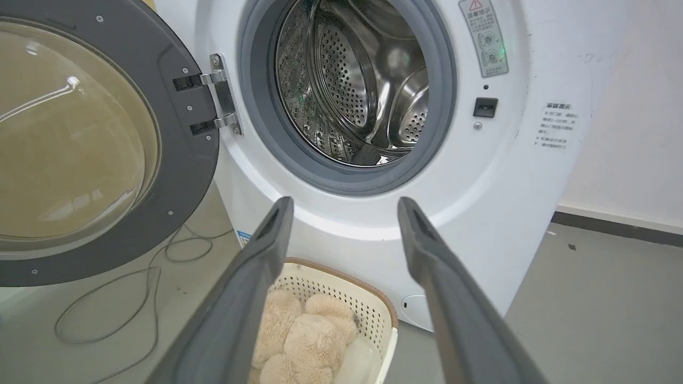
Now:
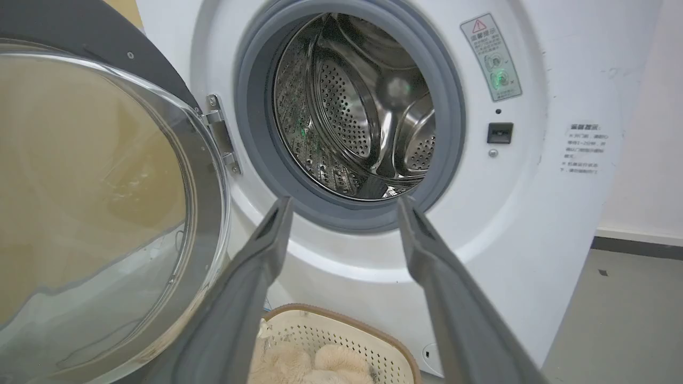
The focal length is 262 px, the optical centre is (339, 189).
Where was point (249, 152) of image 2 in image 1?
[250, 114]
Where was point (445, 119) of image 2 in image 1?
[437, 92]
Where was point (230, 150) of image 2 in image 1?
[232, 111]
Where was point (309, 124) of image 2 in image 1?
[308, 89]
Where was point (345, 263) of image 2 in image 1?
[337, 222]
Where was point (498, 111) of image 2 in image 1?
[486, 86]
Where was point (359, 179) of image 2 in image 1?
[354, 148]
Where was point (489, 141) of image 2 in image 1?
[475, 114]
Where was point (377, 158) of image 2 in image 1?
[372, 128]
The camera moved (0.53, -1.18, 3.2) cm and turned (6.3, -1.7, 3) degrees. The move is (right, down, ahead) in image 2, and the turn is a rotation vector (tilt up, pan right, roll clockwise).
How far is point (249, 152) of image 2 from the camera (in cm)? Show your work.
In image 1: (250, 114)
Lens distortion: small
With the camera's turn undone = (250, 114) rotated by (-6.3, 1.7, -3) degrees = (258, 149)
Disparity in x = 258 - 249 = 9 px, too small to triangulate
Depth: about 44.3 cm
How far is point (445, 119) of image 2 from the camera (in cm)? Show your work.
In image 1: (437, 92)
Lens distortion: small
With the camera's turn undone = (437, 92) rotated by (-6.3, 1.7, -3) degrees = (438, 118)
Disparity in x = 438 - 445 = -7 px, too small to triangulate
Depth: about 27.9 cm
